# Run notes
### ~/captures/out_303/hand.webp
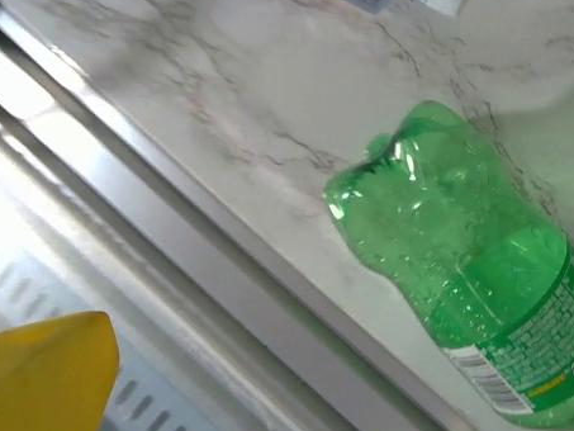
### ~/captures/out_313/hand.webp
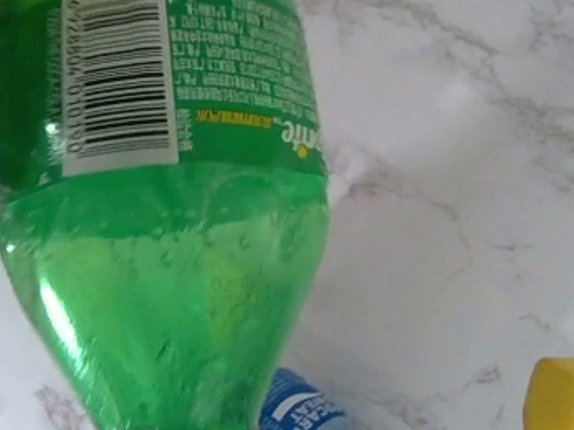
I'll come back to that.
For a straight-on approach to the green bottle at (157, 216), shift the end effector 0.4 inches to the left and 1.0 inches up.
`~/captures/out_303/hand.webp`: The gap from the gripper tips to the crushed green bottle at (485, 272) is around 3.1 inches.
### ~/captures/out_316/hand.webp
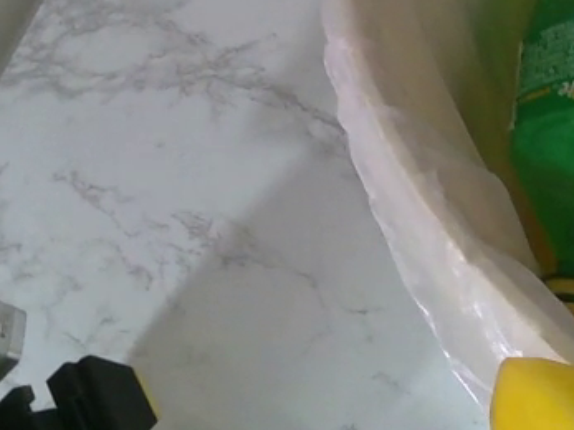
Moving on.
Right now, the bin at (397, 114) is 2.2 inches from the gripper tips.
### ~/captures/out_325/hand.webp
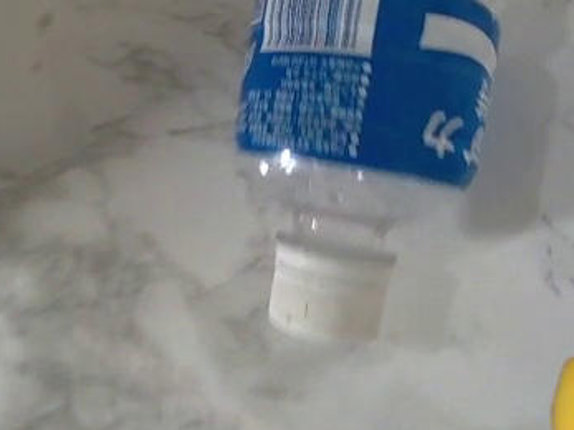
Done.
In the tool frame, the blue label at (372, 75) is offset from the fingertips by 1.2 inches to the right, 1.0 inches up and 2.6 inches forward.
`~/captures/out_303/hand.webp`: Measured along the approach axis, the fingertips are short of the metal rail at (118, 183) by 5.6 inches.
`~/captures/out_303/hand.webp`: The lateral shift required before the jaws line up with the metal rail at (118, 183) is 4.7 inches to the left.
